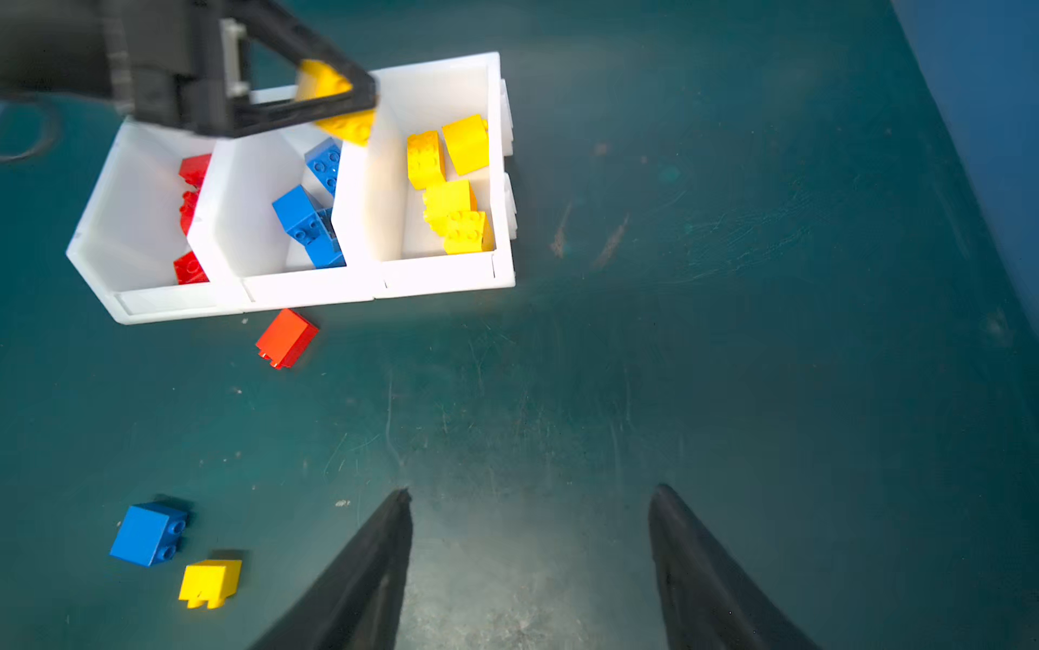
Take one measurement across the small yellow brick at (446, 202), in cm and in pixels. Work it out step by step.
Physical size ≈ 4.9 cm
Edges: (425, 220), (470, 183)
Apparent size = √((470 − 425)² + (220 − 183)²) = 58 px
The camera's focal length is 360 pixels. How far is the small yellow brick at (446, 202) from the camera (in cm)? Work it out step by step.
Distance = focal length × physical size ÷ apparent size = 360 × 4.9 ÷ 58 = 30.4 cm
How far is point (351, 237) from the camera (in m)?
0.273
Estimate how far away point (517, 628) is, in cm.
23.9
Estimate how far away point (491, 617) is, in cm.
24.3
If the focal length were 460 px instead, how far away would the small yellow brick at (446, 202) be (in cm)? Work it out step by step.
Distance = focal length × physical size ÷ apparent size = 460 × 4.9 ÷ 58 = 38.9 cm
